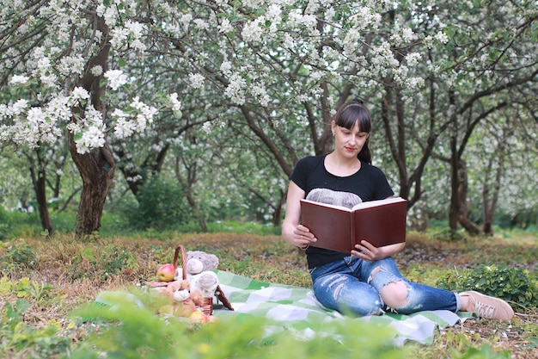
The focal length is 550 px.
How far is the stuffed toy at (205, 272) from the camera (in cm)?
309.2
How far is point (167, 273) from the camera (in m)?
3.03
